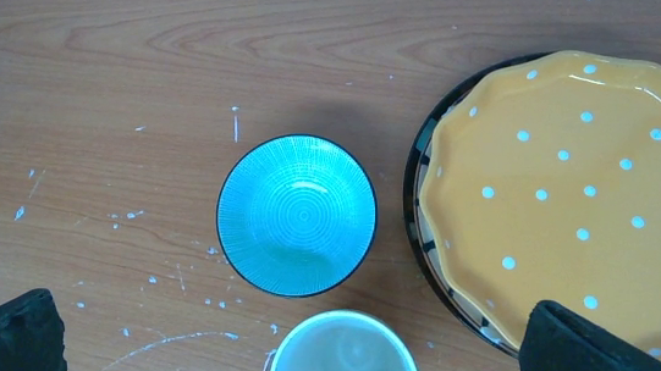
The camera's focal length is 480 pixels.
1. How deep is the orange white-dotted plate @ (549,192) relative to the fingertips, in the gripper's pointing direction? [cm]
That'd be 18.8 centimeters.
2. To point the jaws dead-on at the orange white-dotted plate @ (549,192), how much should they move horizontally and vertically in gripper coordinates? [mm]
Move 163 millimeters right and 91 millimeters down.
